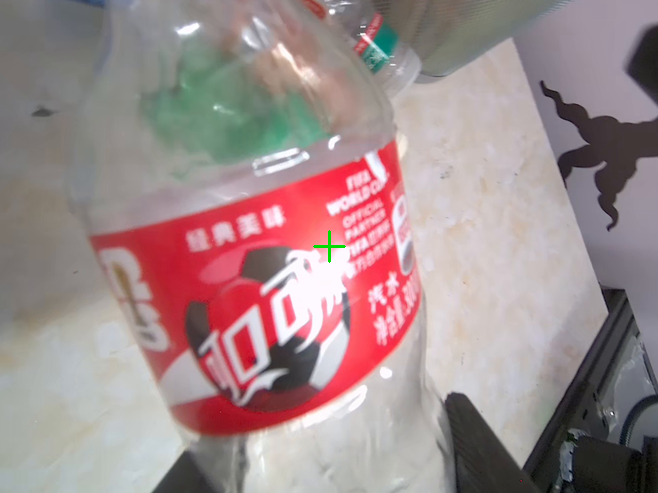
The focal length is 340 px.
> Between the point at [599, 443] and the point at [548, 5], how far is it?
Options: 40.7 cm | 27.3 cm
40.7 cm
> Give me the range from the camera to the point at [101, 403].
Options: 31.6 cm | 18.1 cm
18.1 cm
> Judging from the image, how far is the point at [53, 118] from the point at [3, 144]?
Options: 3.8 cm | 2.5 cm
2.5 cm
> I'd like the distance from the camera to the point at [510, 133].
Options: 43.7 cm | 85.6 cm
43.7 cm
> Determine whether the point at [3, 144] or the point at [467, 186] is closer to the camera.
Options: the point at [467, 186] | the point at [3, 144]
the point at [3, 144]
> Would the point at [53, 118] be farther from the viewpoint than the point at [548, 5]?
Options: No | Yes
No
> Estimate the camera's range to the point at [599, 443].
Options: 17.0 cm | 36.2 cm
36.2 cm
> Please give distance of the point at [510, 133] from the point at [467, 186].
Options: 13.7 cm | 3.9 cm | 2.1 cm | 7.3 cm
13.7 cm
